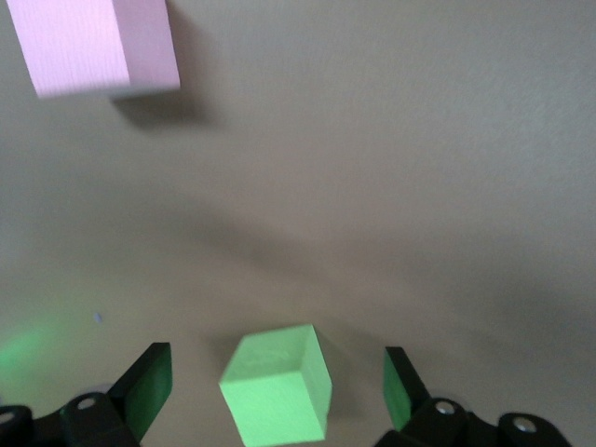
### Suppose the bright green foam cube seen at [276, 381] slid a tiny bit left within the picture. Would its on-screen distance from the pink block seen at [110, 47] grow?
no

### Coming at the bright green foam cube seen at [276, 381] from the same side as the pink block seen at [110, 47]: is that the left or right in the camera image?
left

